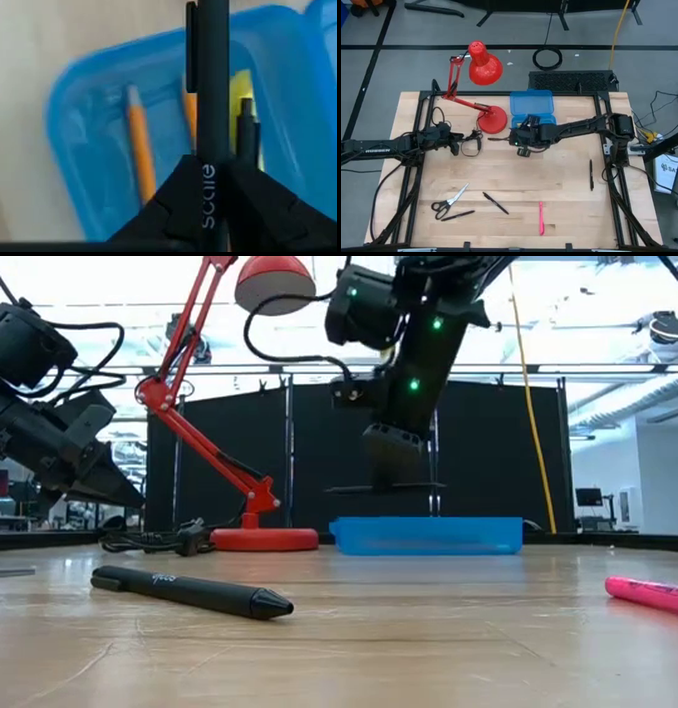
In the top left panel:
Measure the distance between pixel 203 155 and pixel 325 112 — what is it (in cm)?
10.9

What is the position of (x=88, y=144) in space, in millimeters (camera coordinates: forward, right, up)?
(164, -36, -9)

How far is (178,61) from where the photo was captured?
183mm

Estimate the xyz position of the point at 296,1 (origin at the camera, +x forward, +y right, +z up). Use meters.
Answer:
(0.226, 0.083, 0.081)

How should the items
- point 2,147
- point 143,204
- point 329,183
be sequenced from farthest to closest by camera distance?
point 329,183
point 143,204
point 2,147

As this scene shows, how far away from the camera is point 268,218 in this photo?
0.067 metres

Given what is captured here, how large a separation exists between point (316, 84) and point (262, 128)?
39 millimetres

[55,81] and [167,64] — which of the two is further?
[167,64]

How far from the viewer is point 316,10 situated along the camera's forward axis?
0.192 meters

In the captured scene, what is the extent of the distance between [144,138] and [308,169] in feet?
0.318

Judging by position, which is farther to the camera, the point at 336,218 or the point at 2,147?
the point at 336,218

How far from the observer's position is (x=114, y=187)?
0.169m

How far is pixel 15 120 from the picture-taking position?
0.151 metres

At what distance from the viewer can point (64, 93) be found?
0.158 m

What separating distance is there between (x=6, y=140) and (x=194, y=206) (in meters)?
0.107

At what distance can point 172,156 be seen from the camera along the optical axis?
0.599 ft

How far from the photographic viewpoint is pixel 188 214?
6.9 cm

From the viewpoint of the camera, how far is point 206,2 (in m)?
0.101

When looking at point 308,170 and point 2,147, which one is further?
point 308,170

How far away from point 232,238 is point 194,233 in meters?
0.028

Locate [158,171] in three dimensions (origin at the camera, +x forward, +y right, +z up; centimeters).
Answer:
(17.9, -0.5, -2.2)

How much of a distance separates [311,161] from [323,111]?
32 mm

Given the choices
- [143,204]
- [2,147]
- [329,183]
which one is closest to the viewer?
[2,147]
